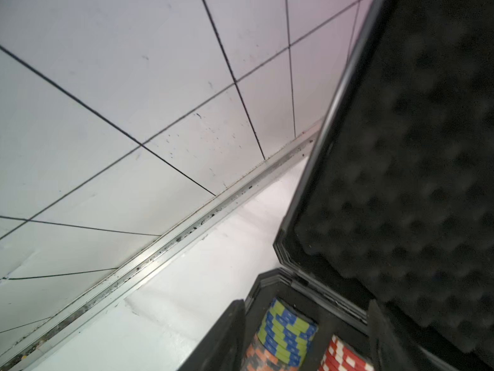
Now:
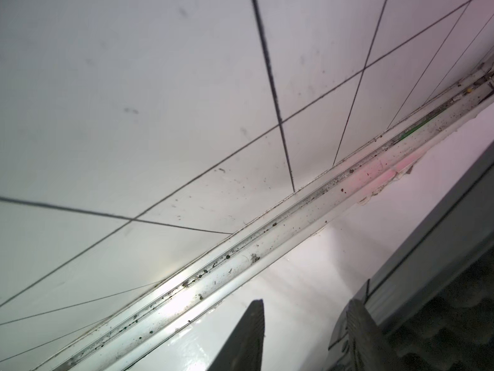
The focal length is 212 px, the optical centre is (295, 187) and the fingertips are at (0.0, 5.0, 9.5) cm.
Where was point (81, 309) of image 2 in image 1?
[103, 238]
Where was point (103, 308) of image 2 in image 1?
[115, 250]
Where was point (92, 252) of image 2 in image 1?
[114, 169]
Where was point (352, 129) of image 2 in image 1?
[300, 102]
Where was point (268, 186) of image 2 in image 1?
[238, 144]
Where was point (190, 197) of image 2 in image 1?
[178, 136]
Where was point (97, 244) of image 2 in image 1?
[117, 162]
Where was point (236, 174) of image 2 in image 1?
[210, 123]
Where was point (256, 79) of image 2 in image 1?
[211, 45]
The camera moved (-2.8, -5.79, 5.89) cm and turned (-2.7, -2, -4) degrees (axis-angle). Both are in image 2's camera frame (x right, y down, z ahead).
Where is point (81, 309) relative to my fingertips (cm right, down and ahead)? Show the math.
Match in image 1: (103, 238)
Lens distortion: small
Without the rotation = (103, 238) rotated by (2.7, 2, 4) degrees = (115, 213)
Disparity in y = 213 - 309 = -96 px
Pixels from centre = 213 - 187 = 26 px
Depth = (focal length * move down - pixels from centre * move ahead) / disparity = (212 * (-5.79) - 26 * 5.89) / (-96) = (-1227.48 - 153.14) / (-96) = -1380.62 / (-96) = 14.4 cm
Right of the camera ~ -14.6 cm
Down from the camera ~ 7.7 cm
Offset = (right, down, depth) - fingertips = (-14.6, 7.7, 14.4) - (0.0, 5.0, 9.5) = (-14.6, 2.7, 4.9) cm
Between the fingers? no
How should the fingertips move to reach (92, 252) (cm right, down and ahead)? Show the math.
Match in image 1: (114, 169)
Lens distortion: small
Without the rotation = (114, 169) rotated by (2.7, 2, 4) degrees = (127, 147)
Disparity in y = 147 - 252 = -105 px
Pixels from centre = 147 - 187 = -40 px
Depth = (focal length * move down - pixels from centre * move ahead) / disparity = (212 * (-5.79) - (-40) * 5.89) / (-105) = (-1227.48 - (-235.6)) / (-105) = -991.88 / (-105) = 9.4 cm
Right of the camera ~ -9.0 cm
Down from the camera ~ 2.7 cm
Offset = (right, down, depth) - fingertips = (-9.0, 2.7, 9.4) - (0.0, 5.0, 9.5) = (-9.0, -2.3, -0.1) cm
Between the fingers? no
